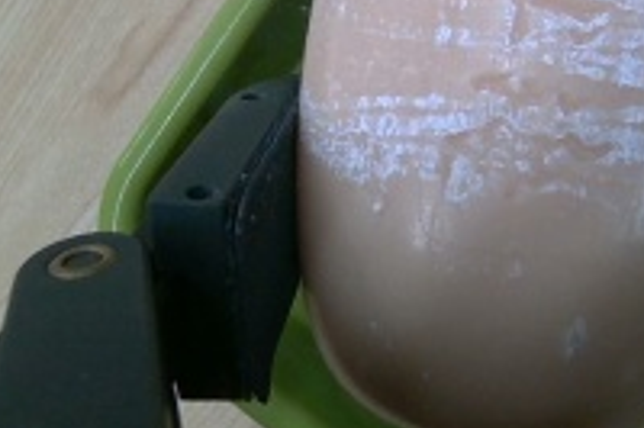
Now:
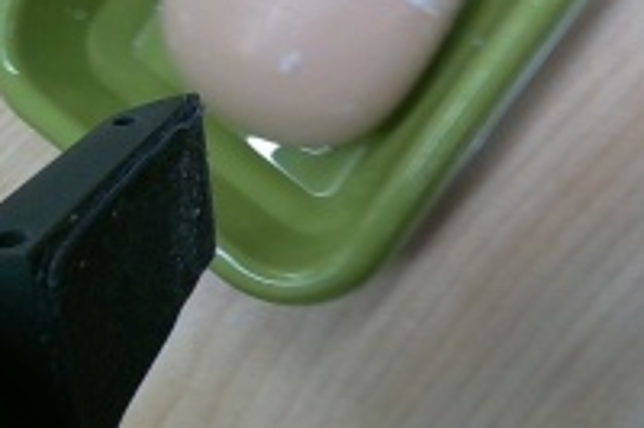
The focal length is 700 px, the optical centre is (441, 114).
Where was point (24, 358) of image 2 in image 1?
on the gripper
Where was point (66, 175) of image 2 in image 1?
on the gripper
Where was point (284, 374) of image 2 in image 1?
out of view
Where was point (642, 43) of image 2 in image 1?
out of view
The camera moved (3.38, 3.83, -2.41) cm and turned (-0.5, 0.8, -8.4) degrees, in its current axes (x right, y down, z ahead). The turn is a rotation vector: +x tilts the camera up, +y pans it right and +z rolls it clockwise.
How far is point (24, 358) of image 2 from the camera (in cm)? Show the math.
In image 1: it moves with the camera, so can't triangulate
Depth ≈ 6.3 cm
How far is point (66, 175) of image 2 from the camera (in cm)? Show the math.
In image 1: it moves with the camera, so can't triangulate
Depth ≈ 7.3 cm
